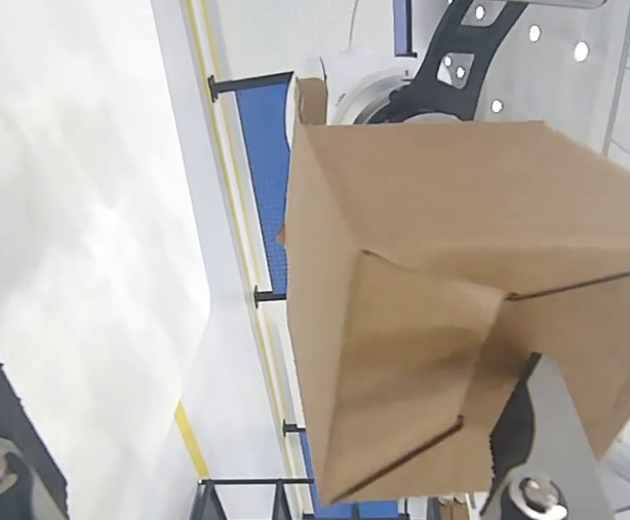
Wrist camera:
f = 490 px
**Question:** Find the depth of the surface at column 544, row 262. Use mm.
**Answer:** around 101 mm

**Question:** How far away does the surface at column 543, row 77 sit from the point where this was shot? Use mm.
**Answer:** around 6068 mm

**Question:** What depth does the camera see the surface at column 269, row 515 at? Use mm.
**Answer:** around 2707 mm

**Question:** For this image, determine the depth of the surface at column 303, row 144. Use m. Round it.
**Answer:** around 0.16 m

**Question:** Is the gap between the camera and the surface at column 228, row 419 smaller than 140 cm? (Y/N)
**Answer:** N

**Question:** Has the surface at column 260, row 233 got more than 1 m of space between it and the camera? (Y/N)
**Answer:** Y

